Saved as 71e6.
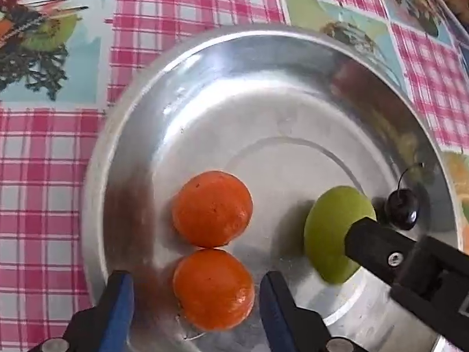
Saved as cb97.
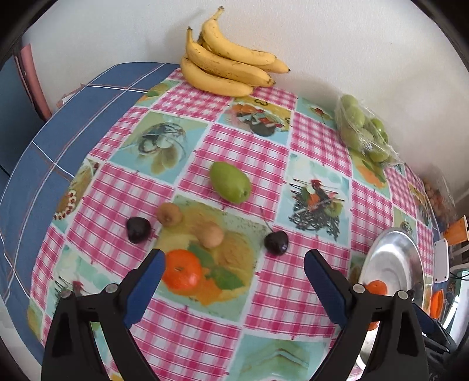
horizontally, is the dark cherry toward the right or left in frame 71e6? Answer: right
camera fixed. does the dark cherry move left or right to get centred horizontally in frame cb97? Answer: right
